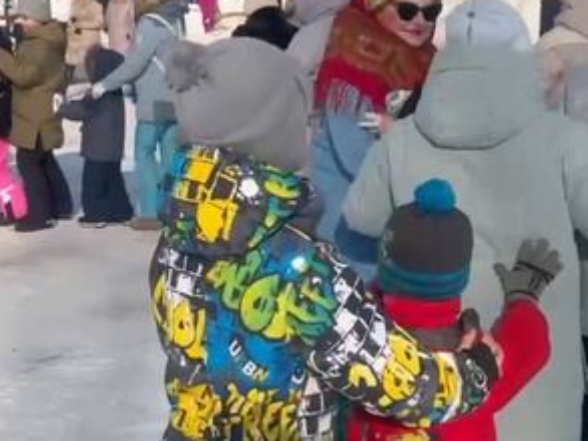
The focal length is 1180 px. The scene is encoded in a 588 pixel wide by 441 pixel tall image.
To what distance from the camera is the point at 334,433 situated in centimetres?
221

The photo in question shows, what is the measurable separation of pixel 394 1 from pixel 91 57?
173 inches

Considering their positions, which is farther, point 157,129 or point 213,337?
point 157,129

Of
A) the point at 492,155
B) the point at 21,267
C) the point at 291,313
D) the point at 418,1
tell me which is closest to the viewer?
the point at 291,313

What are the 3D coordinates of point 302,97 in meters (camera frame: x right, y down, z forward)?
(0.01, -0.23, 2.14)

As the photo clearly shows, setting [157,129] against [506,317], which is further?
[157,129]

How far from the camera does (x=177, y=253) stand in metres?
2.10

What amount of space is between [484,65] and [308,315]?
0.81 meters

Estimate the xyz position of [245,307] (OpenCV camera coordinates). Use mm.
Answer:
(-81, 148, 2007)

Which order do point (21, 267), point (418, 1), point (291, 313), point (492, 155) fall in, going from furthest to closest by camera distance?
point (21, 267) → point (418, 1) → point (492, 155) → point (291, 313)

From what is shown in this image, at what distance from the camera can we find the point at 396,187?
8.55ft

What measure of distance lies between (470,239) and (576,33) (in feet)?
9.14

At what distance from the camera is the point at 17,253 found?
23.6 feet

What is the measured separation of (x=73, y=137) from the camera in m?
11.3

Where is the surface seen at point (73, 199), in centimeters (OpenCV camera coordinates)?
(-161, -16, 865)

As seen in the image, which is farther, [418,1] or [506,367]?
[418,1]

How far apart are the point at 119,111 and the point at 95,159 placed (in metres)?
0.36

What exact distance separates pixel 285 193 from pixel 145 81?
5.40m

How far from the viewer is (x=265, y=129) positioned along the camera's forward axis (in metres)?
2.05

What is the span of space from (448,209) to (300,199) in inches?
10.1

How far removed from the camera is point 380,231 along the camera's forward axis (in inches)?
106

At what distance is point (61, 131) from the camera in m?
7.51

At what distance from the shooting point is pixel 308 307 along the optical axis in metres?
1.96
